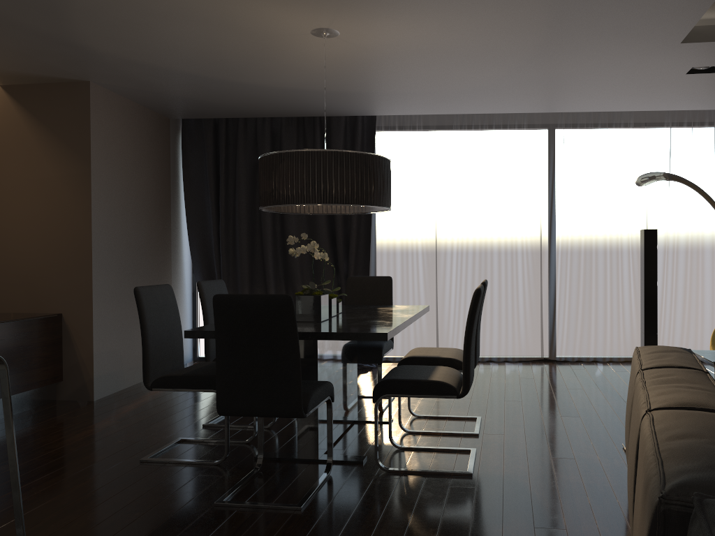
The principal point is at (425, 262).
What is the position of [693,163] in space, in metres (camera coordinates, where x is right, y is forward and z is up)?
(2.79, 6.38, 1.02)

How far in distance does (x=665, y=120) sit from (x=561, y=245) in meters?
1.68

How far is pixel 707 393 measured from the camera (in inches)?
79.9

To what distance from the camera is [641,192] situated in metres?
6.38

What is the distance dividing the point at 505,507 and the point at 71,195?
13.4ft

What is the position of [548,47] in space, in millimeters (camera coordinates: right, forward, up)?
(816, 4053, 1418)

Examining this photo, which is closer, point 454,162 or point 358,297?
point 358,297

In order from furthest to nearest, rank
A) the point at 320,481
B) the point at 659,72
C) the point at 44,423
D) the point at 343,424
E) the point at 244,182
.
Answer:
the point at 244,182
the point at 659,72
the point at 44,423
the point at 343,424
the point at 320,481

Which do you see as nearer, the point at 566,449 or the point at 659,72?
the point at 566,449

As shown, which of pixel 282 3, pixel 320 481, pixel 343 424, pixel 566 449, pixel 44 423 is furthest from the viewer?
pixel 44 423

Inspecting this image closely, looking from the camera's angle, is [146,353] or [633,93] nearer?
[146,353]

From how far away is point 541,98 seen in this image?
5399 mm

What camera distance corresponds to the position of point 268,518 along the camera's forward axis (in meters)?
2.65

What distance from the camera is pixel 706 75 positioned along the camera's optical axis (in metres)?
4.72

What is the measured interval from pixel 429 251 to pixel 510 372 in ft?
4.95

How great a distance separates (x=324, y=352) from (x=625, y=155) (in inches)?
166

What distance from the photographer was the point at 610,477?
3.11m

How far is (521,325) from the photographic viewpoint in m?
6.45

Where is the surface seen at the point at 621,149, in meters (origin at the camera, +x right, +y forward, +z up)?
(2.05, 6.39, 1.17)

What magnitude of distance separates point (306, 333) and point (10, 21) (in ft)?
8.51

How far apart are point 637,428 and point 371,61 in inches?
127

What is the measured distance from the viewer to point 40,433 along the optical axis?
3.93m

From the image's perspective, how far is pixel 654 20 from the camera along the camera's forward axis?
3.60m
